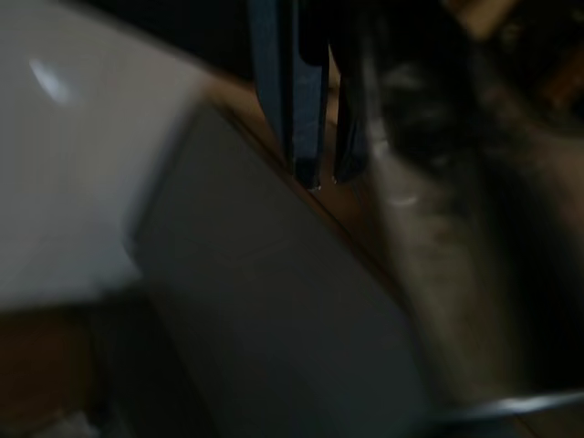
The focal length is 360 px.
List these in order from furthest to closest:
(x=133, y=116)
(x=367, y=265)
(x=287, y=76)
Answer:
(x=133, y=116)
(x=367, y=265)
(x=287, y=76)

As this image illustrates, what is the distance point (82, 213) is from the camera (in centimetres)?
83.6

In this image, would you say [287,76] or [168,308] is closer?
[287,76]

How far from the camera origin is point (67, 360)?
0.873m

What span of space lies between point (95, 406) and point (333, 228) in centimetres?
77.2

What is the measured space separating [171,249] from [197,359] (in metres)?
0.255

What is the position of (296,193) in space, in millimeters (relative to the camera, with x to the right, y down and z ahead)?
(7, -55, 635)

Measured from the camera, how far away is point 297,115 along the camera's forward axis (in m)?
0.075

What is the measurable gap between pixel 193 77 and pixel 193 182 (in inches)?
8.97

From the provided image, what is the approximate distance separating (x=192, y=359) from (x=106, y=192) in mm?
434

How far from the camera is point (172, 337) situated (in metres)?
0.836

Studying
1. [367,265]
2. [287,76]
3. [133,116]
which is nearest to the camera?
[287,76]

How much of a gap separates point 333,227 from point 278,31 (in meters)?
0.527

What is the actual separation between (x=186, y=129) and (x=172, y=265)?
1.028ft

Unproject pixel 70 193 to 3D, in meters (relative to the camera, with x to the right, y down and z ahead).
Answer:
(-0.489, -0.070, 0.790)

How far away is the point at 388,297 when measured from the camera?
52.3 centimetres

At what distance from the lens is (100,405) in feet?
2.940

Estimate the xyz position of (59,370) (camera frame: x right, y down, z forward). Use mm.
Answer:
(-553, 346, 851)

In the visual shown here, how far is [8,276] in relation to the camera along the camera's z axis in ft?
2.704

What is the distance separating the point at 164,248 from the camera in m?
0.854

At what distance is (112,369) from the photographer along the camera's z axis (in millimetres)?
920

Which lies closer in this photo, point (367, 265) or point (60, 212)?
point (367, 265)

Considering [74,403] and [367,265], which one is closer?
[367,265]
